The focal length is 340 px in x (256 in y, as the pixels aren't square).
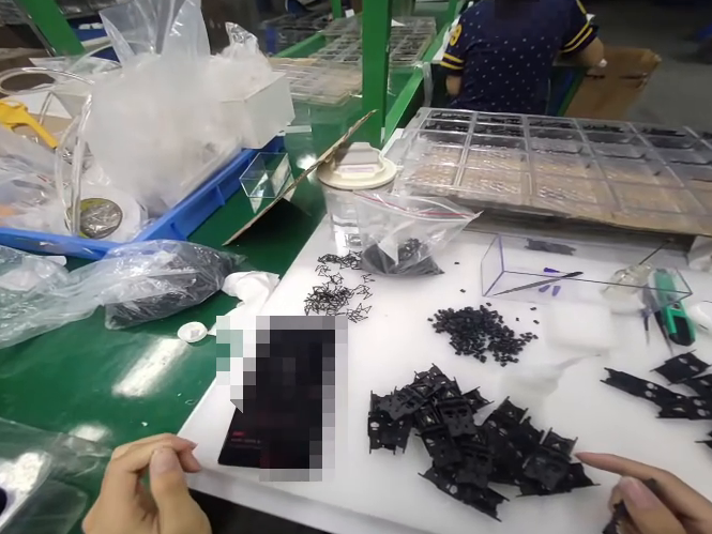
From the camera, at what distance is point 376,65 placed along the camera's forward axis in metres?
0.611

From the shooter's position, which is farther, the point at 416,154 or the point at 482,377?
the point at 416,154

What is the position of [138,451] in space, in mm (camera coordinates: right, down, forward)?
(-140, 158, 208)

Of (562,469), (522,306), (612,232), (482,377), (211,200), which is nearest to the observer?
(562,469)

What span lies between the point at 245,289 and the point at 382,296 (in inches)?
6.74

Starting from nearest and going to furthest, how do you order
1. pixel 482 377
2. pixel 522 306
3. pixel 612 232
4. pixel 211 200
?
pixel 482 377, pixel 522 306, pixel 612 232, pixel 211 200

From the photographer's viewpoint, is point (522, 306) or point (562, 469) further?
point (522, 306)

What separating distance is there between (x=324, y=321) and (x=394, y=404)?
134 mm

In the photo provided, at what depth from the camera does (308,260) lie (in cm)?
45.6

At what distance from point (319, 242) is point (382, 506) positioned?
383mm

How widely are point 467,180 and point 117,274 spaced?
45.8cm

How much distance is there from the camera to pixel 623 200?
0.438m

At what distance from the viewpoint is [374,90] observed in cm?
63.6

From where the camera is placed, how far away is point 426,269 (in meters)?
0.392

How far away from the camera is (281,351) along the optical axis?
34.1 cm

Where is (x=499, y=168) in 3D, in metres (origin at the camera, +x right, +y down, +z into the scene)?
(0.200, -0.182, 0.502)

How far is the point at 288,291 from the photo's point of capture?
0.394 metres

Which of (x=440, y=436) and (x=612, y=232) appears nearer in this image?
(x=440, y=436)

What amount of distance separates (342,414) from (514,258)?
308 millimetres

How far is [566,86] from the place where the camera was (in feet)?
4.627

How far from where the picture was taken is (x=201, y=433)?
27.5 cm

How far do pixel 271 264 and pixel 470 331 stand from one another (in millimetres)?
330

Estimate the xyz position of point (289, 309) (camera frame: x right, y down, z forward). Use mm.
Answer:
(-73, 63, 372)
